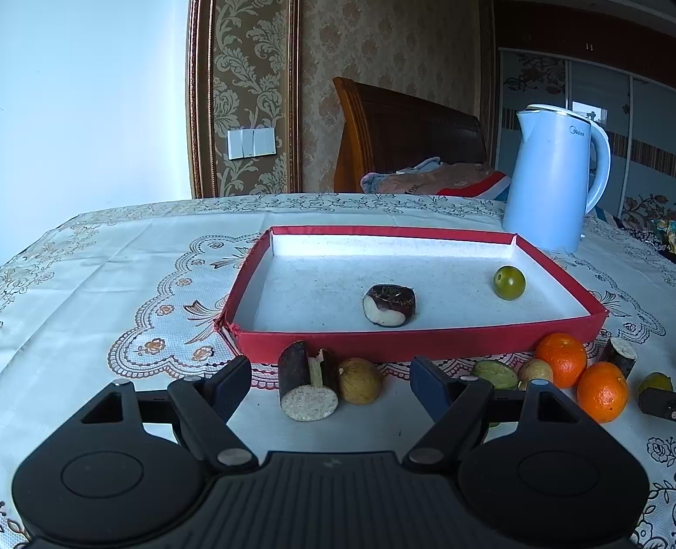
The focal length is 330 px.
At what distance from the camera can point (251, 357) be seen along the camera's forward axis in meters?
0.204

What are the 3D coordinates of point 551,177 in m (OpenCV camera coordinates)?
(0.333, -0.153, 0.415)

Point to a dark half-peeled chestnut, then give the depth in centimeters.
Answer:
[389, 304], 24.6 centimeters

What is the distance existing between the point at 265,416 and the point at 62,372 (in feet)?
0.566

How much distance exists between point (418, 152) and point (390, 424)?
163.7cm

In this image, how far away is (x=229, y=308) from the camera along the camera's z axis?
8.61 inches

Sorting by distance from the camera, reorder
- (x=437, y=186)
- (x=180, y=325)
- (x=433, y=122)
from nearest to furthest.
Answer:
(x=180, y=325) → (x=437, y=186) → (x=433, y=122)

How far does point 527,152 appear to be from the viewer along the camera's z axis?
0.436 meters

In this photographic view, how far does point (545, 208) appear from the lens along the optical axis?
17.03 inches

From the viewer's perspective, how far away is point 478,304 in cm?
29.0

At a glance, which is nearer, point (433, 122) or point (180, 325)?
point (180, 325)

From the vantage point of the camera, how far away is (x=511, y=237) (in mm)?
382

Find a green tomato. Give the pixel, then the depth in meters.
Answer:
(509, 283), 0.284 meters

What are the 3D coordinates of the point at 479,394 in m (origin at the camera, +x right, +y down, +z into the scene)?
(0.042, 0.035, 0.085)

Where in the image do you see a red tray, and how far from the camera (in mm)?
[422,341], 207 mm

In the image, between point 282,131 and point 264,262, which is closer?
point 264,262

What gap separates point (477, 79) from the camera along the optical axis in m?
2.291

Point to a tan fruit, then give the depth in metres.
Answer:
(359, 381), 0.179 metres

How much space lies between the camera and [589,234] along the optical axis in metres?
0.555

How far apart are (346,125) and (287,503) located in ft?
4.302

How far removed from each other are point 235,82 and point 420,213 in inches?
27.34
